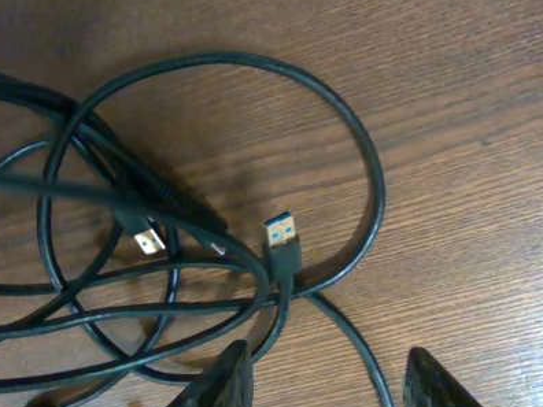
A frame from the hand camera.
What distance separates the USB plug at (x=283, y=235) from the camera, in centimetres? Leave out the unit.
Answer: 22.3
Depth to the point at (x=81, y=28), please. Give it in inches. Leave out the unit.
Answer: 9.9
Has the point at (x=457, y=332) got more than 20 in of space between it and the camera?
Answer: No
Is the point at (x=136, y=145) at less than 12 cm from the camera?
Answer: No
